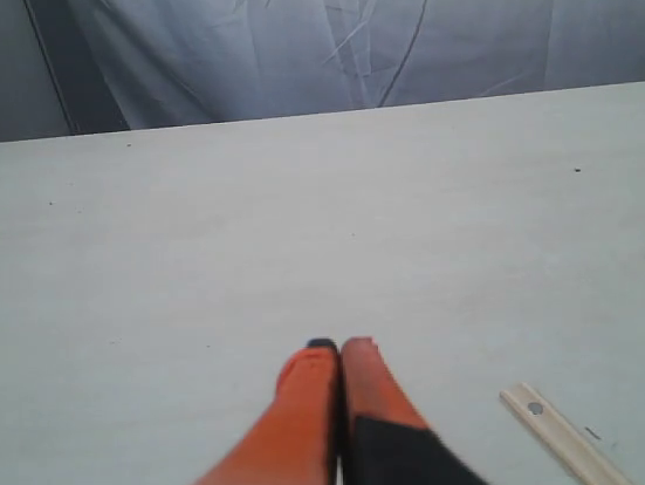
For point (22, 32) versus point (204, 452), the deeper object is point (22, 32).
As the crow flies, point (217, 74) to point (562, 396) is 68 centimetres.
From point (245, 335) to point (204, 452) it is 9 centimetres.
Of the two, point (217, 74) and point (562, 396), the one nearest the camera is point (562, 396).
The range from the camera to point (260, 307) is 41 centimetres.
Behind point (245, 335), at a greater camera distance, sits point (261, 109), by 46 centimetres.
